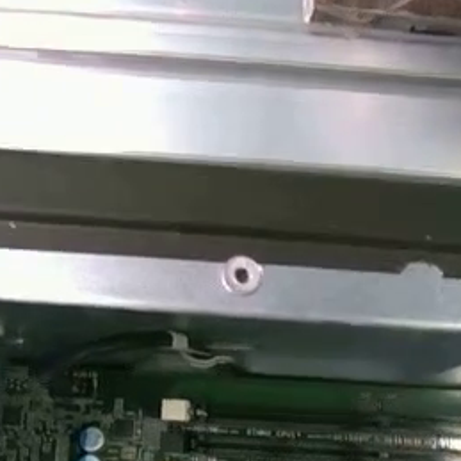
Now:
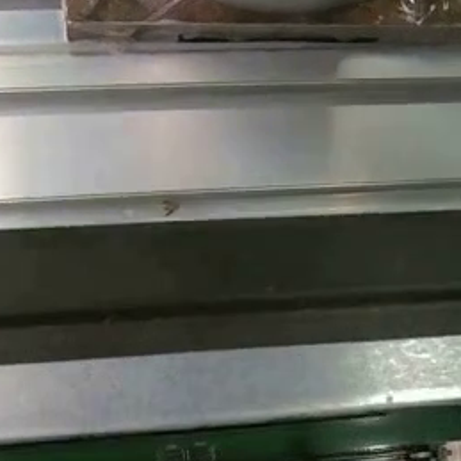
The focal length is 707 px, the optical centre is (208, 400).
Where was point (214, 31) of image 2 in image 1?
[444, 25]
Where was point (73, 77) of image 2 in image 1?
[305, 54]
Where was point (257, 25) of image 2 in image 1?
out of view
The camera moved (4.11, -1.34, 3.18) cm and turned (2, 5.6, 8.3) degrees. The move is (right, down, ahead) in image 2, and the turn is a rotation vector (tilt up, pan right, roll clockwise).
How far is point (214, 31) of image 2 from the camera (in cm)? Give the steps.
Same point in image 1: (444, 25)
Lens distortion: too large to triangulate
Depth by eye ≈ 25.0 cm
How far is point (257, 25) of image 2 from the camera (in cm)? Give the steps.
Same point in image 1: out of view, so can't triangulate
Depth by eye ≈ 25.0 cm
